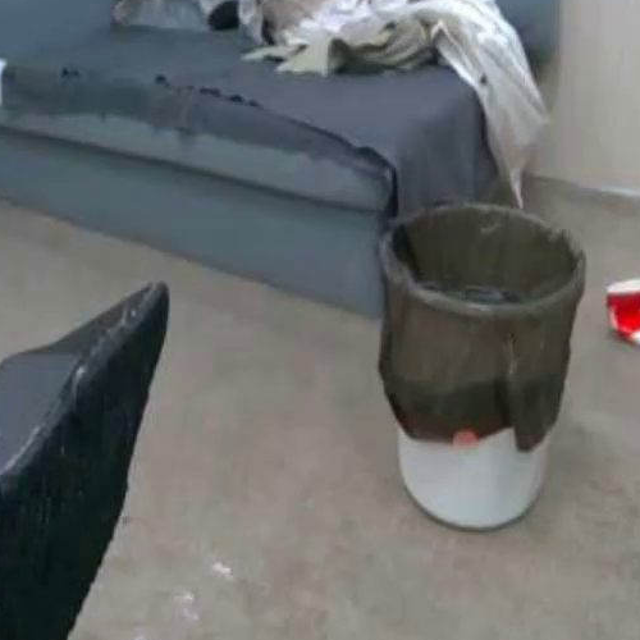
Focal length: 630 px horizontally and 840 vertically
Tell me if the trash can at (485,279) would slide into a 0.36 metres opening without touching the sides. Answer yes or no. -> yes
distance camera the trash can at (485,279)
Tell me briefly. -> 0.896 metres or so.
